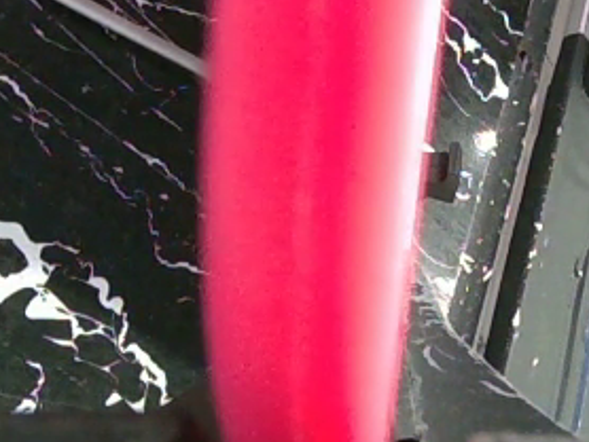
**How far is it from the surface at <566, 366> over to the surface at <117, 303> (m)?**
0.240 m

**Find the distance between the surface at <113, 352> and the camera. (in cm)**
24.4 cm

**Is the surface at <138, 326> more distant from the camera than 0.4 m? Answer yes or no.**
no

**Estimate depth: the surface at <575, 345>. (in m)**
0.400 m

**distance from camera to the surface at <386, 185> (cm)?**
5.2 cm

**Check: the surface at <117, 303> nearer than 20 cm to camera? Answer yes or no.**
no

